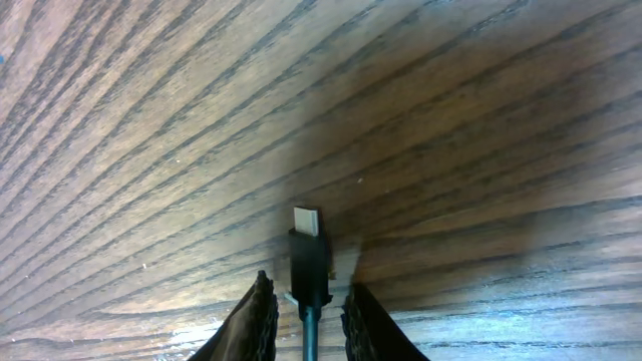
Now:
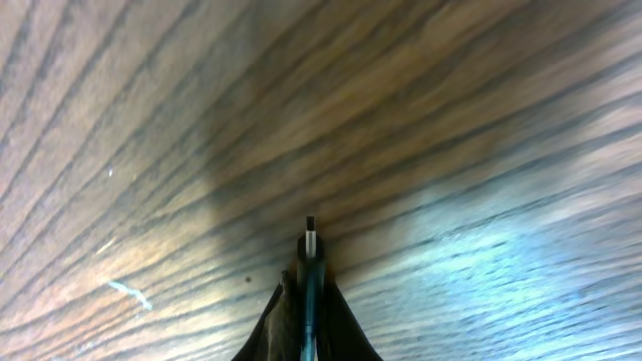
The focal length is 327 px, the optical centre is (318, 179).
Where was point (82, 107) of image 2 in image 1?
[368, 109]
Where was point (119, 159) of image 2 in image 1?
[379, 169]
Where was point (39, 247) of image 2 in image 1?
[221, 239]
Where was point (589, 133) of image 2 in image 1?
out of view
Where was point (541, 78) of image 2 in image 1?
out of view
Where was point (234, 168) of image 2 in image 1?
[520, 205]
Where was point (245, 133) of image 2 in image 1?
[558, 171]
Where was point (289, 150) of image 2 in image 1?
[606, 199]
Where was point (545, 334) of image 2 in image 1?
out of view
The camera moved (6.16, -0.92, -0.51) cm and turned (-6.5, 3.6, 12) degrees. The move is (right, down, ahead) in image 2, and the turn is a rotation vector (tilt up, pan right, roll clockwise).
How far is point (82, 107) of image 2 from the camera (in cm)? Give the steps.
Same point in image 1: (368, 109)
Lens distortion: small
Without the rotation = (368, 109) rotated by (6.5, -3.6, -12) degrees = (329, 63)
Disparity in x = 329 - 82 = 247 px
Pixels from centre = 329 - 318 = 11 px
Depth = (focal length * move right - pixels from centre * move ahead) / disparity = (327 * 6.16 - 11 * (-0.51)) / 247 = (2014.32 - (-5.61)) / 247 = 2019.93 / 247 = 8.2 cm
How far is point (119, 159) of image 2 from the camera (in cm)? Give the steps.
Same point in image 1: (379, 169)
Lens distortion: small
Without the rotation = (379, 169) rotated by (6.5, -3.6, -12) degrees = (351, 122)
Disparity in x = 351 - 119 = 232 px
Pixels from centre = 351 - 318 = 33 px
Depth = (focal length * move right - pixels from centre * move ahead) / disparity = (327 * 6.16 - 33 * (-0.51)) / 232 = (2014.32 - (-16.83)) / 232 = 2031.15 / 232 = 8.8 cm
